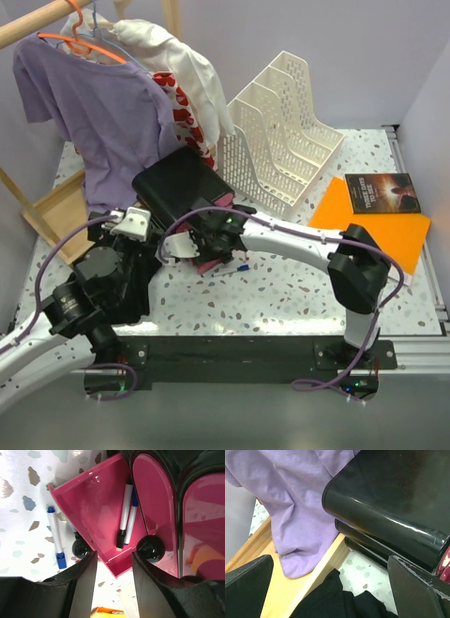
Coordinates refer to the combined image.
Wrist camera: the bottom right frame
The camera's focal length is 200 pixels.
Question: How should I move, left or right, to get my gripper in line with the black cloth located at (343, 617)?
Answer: Right

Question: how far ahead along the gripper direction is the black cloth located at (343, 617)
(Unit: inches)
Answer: About 0.6 in

